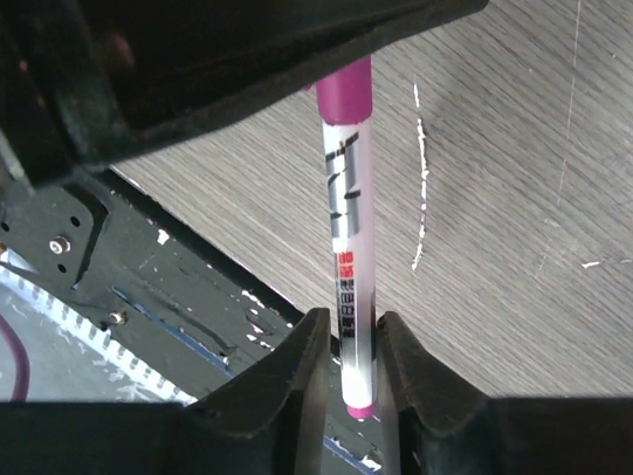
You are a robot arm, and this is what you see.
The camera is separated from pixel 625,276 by 0.187 meters.
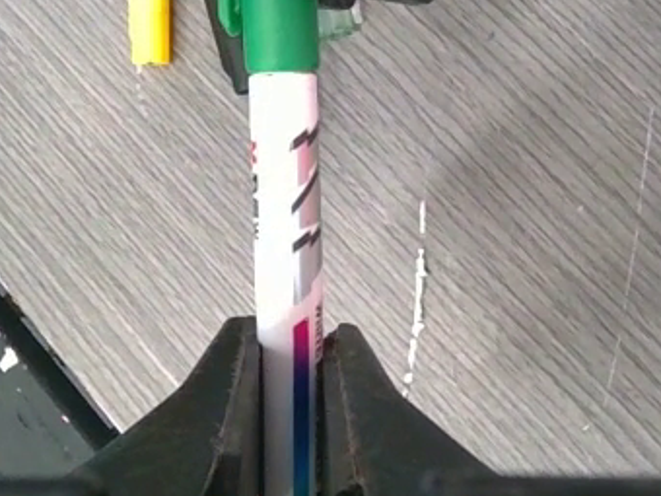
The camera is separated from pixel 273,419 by 0.126 meters.
